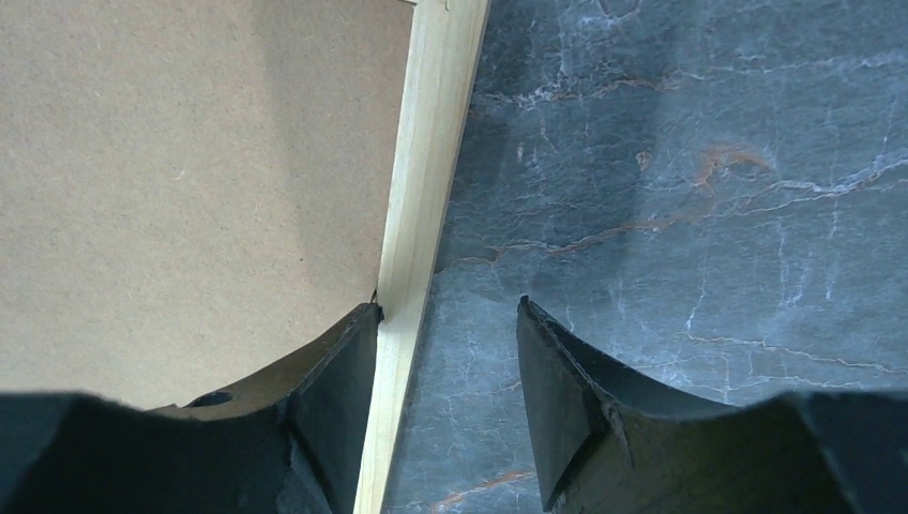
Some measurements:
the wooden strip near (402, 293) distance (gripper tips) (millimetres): 20
